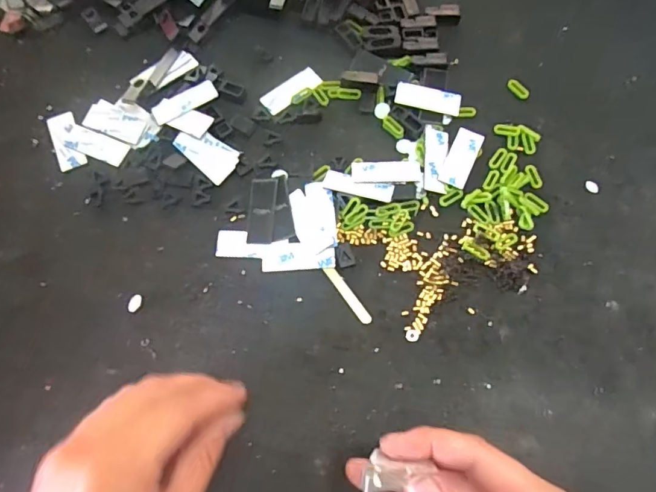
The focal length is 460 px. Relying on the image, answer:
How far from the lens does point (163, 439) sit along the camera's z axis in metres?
0.232

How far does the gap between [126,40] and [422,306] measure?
1.078 feet

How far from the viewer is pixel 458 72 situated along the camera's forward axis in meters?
0.371

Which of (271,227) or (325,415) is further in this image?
(271,227)

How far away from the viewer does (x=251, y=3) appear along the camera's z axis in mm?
387

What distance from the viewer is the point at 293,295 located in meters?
0.323

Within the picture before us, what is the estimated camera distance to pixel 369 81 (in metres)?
0.367

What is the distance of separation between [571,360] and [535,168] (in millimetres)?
142

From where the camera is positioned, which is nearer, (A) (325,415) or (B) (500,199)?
(A) (325,415)

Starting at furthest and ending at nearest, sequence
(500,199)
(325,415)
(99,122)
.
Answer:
(99,122) → (500,199) → (325,415)

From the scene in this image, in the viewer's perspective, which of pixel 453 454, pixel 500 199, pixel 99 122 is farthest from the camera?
pixel 99 122

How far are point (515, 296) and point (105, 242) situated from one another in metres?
0.295

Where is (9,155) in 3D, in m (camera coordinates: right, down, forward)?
(-0.249, -0.071, 0.370)

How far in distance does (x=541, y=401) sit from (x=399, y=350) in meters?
0.097

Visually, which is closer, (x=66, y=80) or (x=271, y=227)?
(x=271, y=227)

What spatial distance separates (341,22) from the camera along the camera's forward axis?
38.5cm

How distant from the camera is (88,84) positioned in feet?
1.267

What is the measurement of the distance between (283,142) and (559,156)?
214 mm

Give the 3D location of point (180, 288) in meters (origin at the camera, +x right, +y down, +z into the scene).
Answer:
(-0.103, 0.030, 0.328)

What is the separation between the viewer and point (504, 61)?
37.4cm

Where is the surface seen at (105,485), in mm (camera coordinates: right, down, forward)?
(-100, 107, 210)

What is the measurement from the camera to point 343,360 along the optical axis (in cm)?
30.7

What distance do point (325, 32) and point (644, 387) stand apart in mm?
356
